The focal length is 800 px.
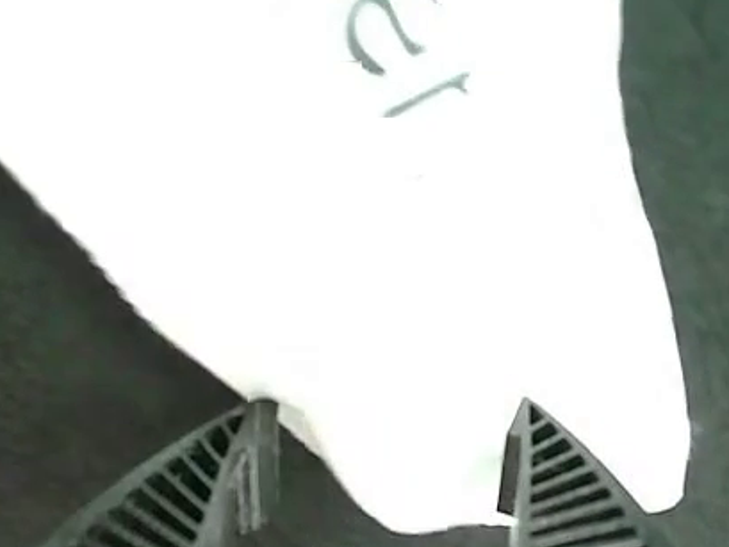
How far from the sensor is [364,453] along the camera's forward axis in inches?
5.64

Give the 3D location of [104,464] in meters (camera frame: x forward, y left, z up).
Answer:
(0.142, 0.046, -0.034)

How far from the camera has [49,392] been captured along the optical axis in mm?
135

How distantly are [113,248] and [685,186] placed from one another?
0.298 feet

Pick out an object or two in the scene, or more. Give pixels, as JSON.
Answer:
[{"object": "white shirt", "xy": [328, 159]}]

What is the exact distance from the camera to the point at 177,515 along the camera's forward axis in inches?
4.00

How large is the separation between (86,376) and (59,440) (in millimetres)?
15

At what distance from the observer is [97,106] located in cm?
11.6

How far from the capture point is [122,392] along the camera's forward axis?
0.14 metres

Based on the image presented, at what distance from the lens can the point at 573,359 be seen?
0.14 meters

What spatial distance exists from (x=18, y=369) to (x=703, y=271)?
11.6 cm

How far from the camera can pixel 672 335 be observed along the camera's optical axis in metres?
0.14

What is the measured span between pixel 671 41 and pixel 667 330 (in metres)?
0.05

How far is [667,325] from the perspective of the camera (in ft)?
0.46

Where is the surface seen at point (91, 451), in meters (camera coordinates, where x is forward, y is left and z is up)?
(0.141, 0.048, -0.031)
